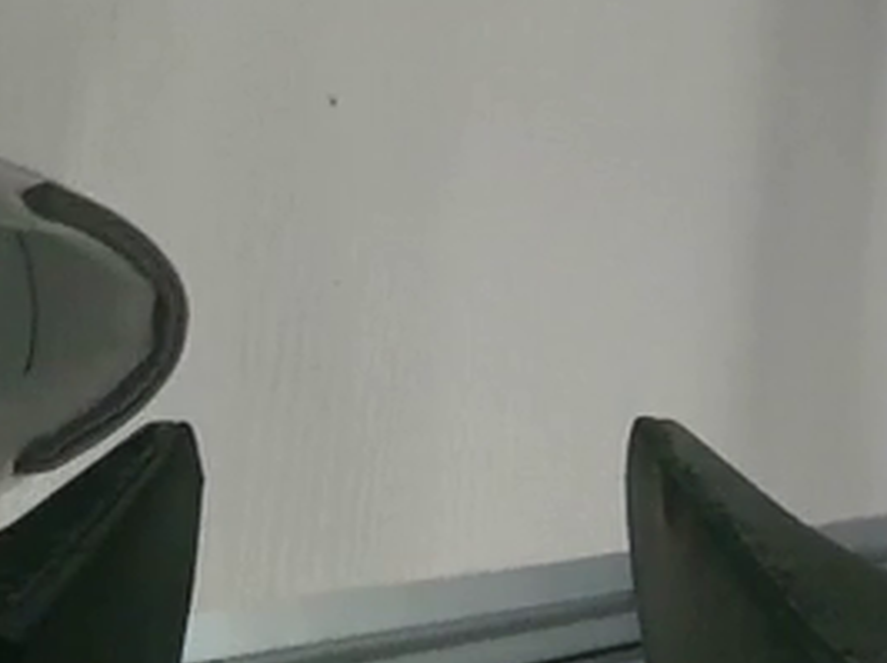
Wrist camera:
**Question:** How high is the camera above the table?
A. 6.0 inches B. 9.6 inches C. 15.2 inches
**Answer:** B

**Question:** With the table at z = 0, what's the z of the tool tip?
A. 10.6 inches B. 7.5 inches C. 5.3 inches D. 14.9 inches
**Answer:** C

